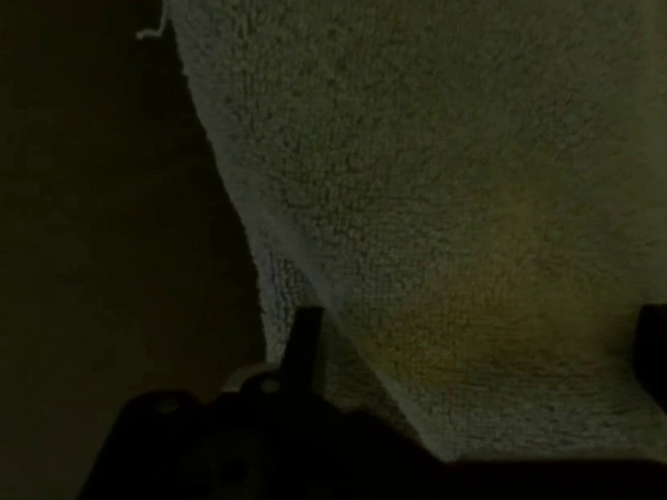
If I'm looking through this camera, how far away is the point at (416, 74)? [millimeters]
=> I'd say 153 millimeters.
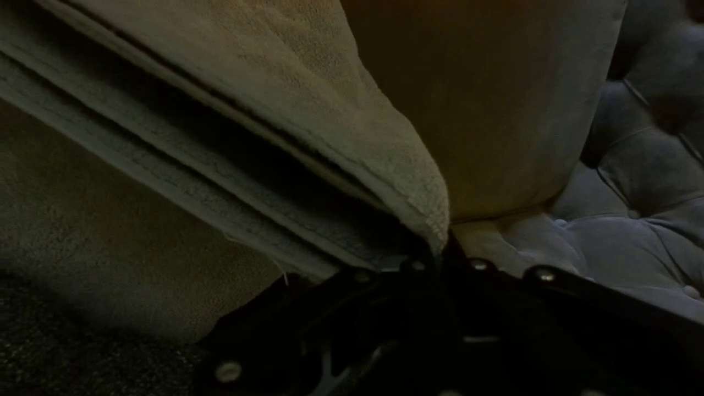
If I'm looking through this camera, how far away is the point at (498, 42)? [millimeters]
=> I'd say 483 millimeters.
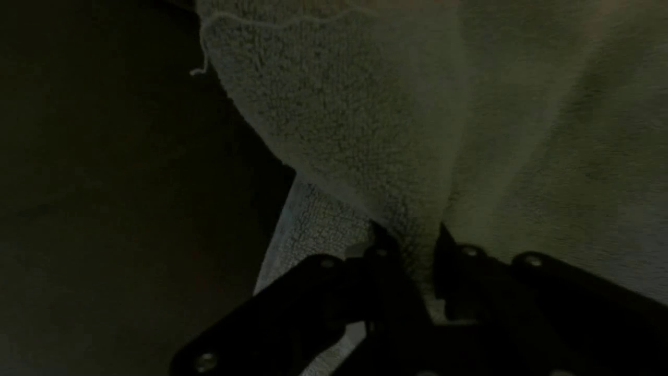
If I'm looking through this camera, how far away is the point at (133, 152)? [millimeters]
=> I'd say 212 millimeters.
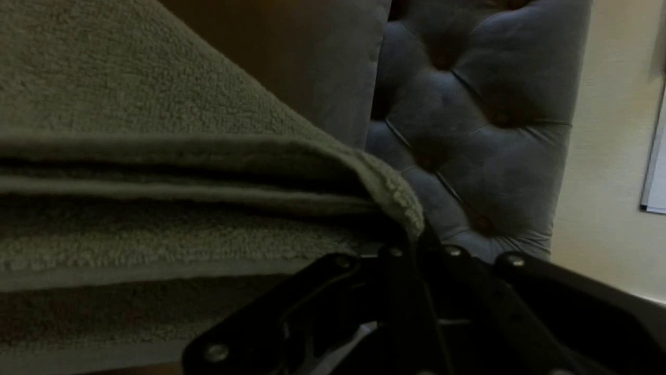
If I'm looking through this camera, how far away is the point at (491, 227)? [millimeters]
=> I'd say 560 millimeters.
